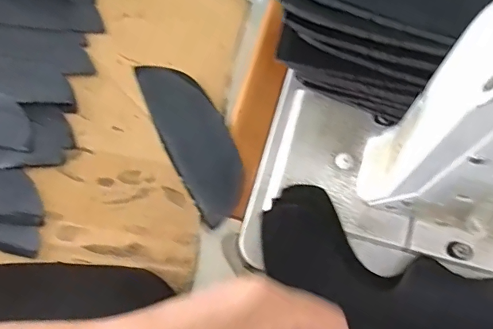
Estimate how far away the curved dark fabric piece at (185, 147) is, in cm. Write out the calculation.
Opposite edges: (138, 66), (218, 227)
True span ≈ 13.8 cm
Span in the image = √((218 - 138)² + (227 - 66)²) = 180 px
Focal length ≈ 450 px
Distance = focal length × true span / span in the image = 450 × 13.8 / 180 = 34.5 cm
